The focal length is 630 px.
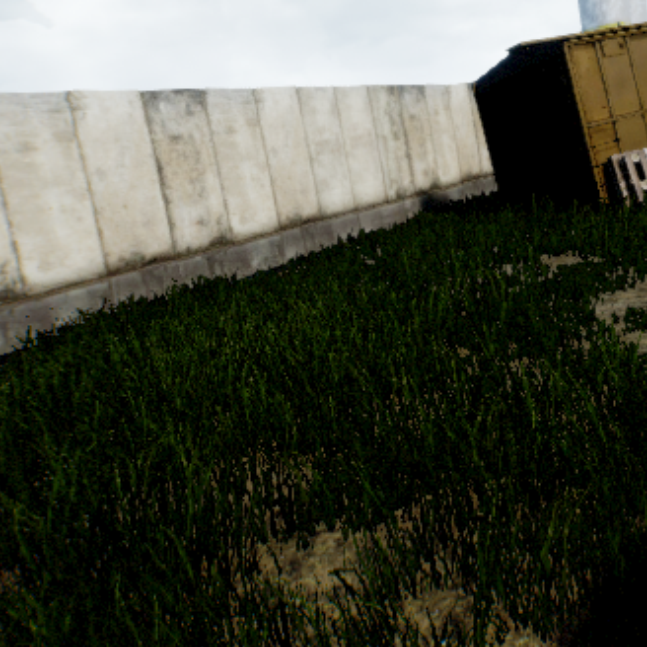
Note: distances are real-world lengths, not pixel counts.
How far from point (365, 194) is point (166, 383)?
33.4 ft

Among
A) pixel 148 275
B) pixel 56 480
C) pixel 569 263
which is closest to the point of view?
pixel 56 480

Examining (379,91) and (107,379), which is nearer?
(107,379)

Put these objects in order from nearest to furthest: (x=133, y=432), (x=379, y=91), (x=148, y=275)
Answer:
(x=133, y=432) → (x=148, y=275) → (x=379, y=91)

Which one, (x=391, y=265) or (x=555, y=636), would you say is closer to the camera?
(x=555, y=636)

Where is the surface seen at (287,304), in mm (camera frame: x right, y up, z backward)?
(-411, 279, -7915)

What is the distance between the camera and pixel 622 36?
1120 centimetres

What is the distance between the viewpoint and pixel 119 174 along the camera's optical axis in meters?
10.7

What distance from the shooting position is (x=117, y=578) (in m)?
3.33

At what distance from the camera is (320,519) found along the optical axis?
12.9ft

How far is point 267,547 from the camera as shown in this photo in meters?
3.83

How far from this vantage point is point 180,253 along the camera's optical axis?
1164 cm

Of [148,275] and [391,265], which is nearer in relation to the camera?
[391,265]

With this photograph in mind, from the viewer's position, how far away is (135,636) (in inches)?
125

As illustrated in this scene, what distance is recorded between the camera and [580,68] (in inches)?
430

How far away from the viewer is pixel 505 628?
2795mm

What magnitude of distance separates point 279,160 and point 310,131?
1.20 m

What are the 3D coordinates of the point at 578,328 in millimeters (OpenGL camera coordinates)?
(2337, -40, -5593)

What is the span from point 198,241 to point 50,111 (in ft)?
10.6

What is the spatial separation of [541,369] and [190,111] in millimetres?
8967

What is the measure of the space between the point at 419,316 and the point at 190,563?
3370 mm

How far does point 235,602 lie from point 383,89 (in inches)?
555

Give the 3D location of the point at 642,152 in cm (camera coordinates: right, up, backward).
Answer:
(612, 325, -1105)
